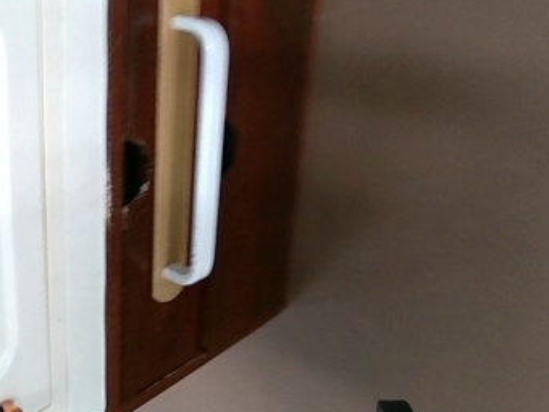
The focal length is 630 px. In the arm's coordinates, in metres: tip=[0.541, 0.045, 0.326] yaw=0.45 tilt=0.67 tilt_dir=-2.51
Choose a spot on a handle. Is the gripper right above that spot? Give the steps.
Handle: pixel (205, 149)
Where the gripper would land: (515, 152)
Gap right in the image ≈ -0.136 m
Gap up in the image ≈ 0.012 m
Image right, in the arm's axes = (cos(yaw), sin(yaw)) = (cos(0.45), sin(0.45)) = (0.900, 0.435)
Image up, in the arm's axes = (-sin(yaw), cos(yaw)) = (-0.435, 0.900)
Move = gap right * image right + gap up * image up = -0.136 * (0.900, 0.435) + 0.012 * (-0.435, 0.900) = (-0.128, -0.048) m
New position = tip + move = (0.541, 0.045) + (-0.128, -0.048) = (0.413, -0.003) m
Distance to move = sqrt((-0.128)^2 + (-0.048)^2) = 0.137 m
Lined up (within 0.02 m)? 0.137 >= 0.02, so no
